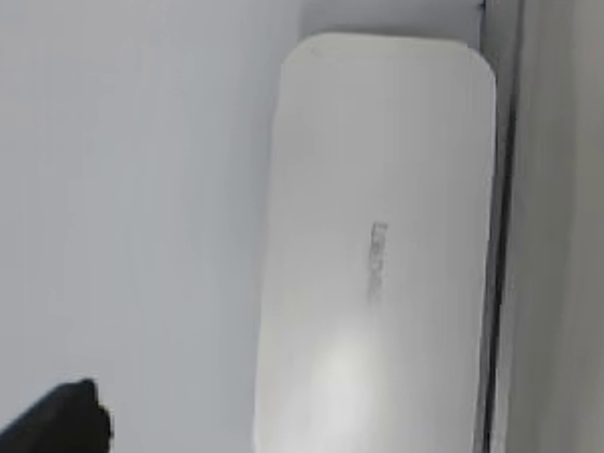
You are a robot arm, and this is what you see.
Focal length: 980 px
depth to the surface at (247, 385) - 306 mm
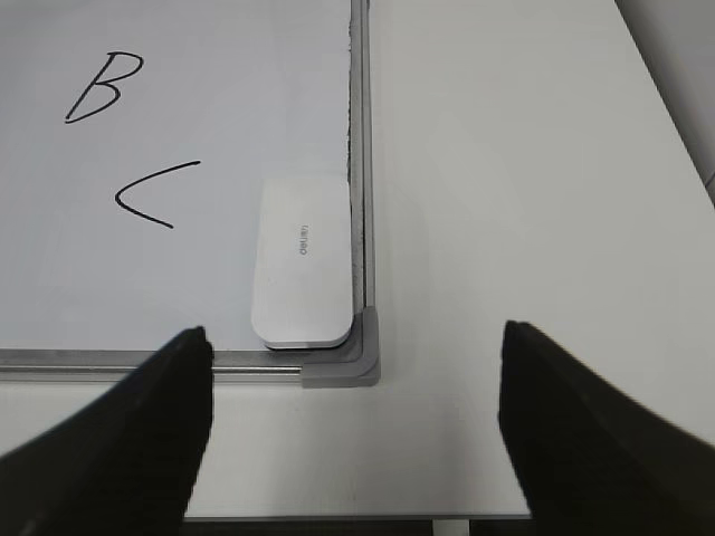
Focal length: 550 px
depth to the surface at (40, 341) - 347 mm
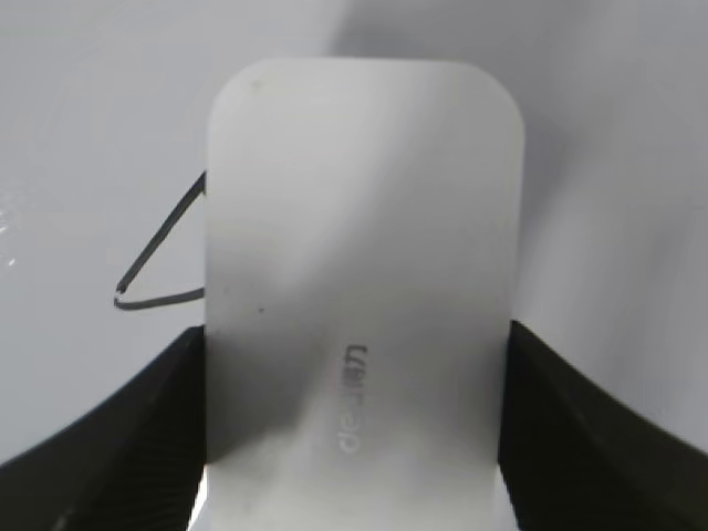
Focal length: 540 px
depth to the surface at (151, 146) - 202 mm
